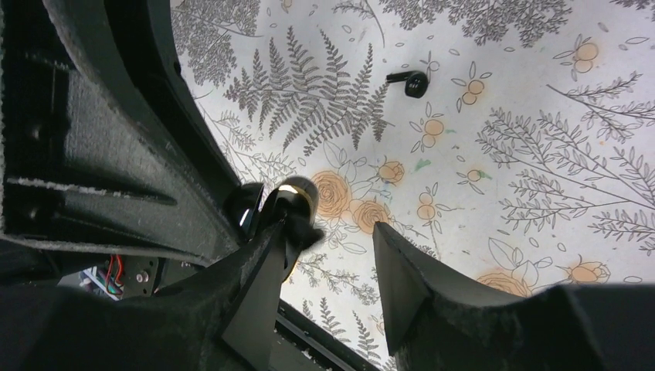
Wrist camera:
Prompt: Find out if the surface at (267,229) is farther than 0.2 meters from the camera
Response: No.

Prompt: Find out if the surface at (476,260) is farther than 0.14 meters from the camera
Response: Yes.

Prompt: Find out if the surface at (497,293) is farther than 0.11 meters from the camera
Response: No.

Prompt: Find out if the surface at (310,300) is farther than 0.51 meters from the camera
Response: No.

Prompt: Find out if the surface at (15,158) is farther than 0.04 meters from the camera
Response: Yes.

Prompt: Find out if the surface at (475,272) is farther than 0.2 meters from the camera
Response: Yes.

